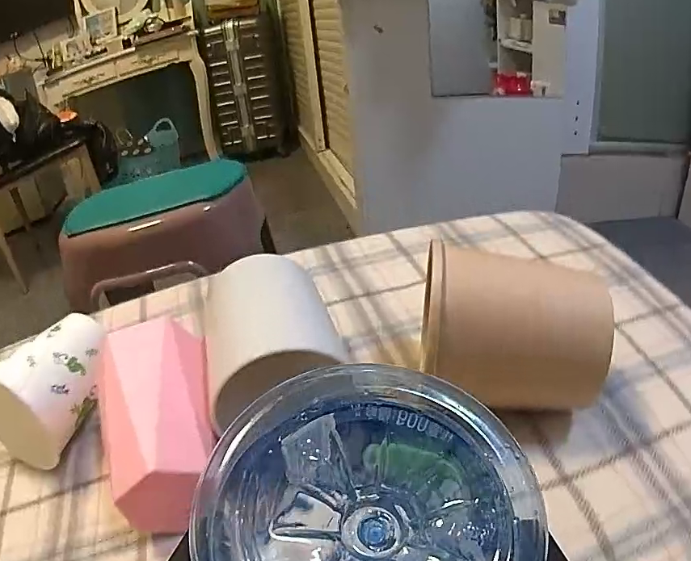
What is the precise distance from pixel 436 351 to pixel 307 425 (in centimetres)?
12.5

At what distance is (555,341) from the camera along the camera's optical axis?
208 millimetres

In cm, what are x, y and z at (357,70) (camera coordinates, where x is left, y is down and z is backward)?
(-2.4, -50.7, -111.6)

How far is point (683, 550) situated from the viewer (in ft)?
0.533

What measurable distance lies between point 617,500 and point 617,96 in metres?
1.522

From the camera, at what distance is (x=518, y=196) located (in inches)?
55.19

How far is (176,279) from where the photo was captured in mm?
704

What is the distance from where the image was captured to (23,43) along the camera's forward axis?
2024mm

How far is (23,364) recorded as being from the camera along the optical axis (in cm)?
23.5

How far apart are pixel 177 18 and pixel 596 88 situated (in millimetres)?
1813

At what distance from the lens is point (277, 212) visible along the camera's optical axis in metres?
1.793

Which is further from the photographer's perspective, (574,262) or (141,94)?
(141,94)

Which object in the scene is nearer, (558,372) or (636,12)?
(558,372)

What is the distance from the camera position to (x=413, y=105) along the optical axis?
3.911 ft

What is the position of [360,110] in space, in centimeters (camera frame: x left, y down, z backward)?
(-3.3, -42.1, -117.1)

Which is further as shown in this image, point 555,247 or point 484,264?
point 555,247

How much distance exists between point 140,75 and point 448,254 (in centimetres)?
224.4

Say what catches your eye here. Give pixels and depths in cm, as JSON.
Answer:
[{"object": "blue bottle", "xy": [368, 538], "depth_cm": 8.4}]
